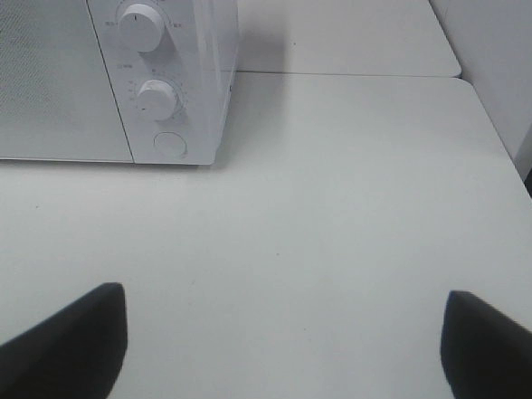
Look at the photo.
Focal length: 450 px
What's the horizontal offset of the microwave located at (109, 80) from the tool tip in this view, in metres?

0.17 metres to the left

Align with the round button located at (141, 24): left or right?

Left

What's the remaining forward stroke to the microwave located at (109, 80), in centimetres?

About 37 centimetres

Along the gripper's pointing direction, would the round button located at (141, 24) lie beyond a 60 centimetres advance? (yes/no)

No

